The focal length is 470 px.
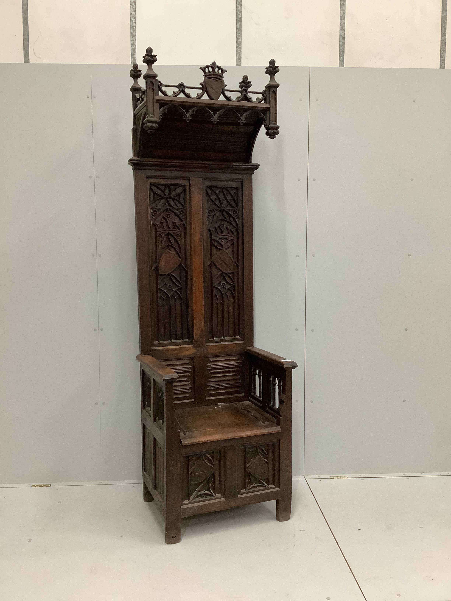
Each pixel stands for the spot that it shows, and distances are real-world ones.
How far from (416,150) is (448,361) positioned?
1435 millimetres

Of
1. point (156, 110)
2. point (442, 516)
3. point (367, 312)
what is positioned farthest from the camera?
point (367, 312)

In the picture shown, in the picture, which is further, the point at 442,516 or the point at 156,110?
the point at 442,516

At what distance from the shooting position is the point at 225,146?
2793mm

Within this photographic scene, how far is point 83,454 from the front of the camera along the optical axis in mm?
3053

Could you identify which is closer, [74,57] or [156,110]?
[156,110]

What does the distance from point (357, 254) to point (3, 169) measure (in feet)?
7.59

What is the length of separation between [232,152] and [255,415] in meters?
1.58

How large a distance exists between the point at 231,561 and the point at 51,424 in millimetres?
1455

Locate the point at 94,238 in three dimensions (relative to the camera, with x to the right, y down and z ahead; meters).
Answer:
(-0.83, -0.39, 2.98)

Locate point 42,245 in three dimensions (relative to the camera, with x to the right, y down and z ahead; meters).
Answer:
(-1.15, -0.35, 2.95)

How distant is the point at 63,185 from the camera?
9.64 ft

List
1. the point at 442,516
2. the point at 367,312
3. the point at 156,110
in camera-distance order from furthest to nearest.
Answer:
1. the point at 367,312
2. the point at 442,516
3. the point at 156,110

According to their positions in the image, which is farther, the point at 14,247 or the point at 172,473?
the point at 14,247

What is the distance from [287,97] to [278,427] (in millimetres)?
2049

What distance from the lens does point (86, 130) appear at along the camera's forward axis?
2.92 m

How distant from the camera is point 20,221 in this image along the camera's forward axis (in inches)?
115

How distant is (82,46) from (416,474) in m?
3.57

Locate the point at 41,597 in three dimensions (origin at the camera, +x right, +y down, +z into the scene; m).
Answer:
(-0.79, 1.27, 2.02)

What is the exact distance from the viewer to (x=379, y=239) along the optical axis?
10.3 feet

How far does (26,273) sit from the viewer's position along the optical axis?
2953mm

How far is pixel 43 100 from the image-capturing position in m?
2.89

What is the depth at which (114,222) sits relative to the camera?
2986 mm
